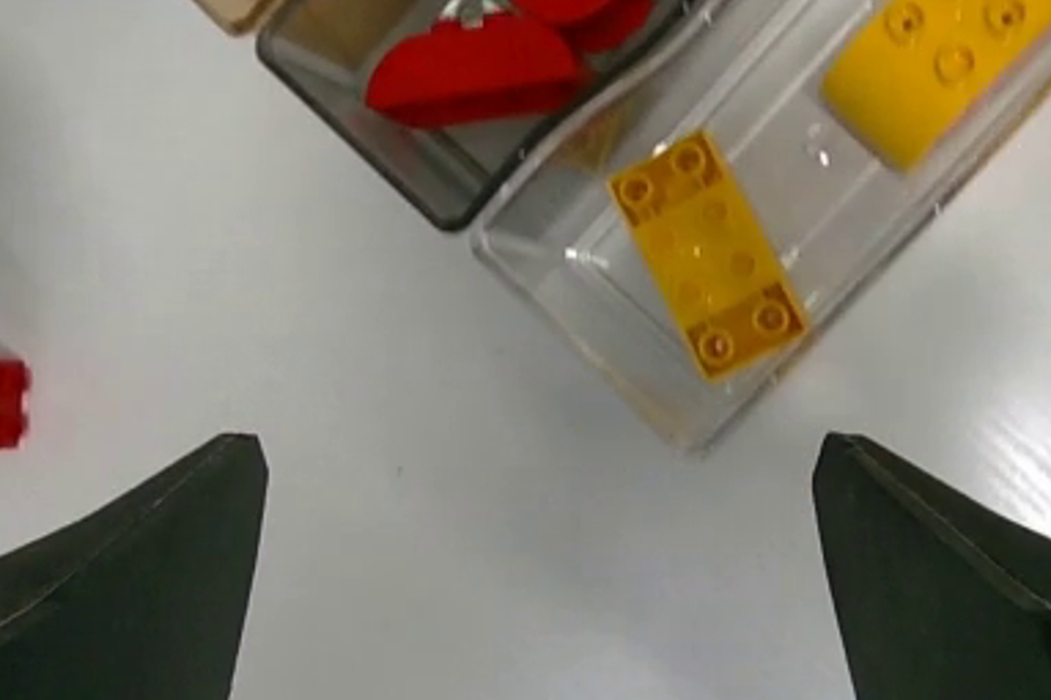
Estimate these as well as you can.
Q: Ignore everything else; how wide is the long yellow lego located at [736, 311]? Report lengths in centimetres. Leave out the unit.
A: 3.1
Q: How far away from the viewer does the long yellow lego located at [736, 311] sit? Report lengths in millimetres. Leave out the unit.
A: 288
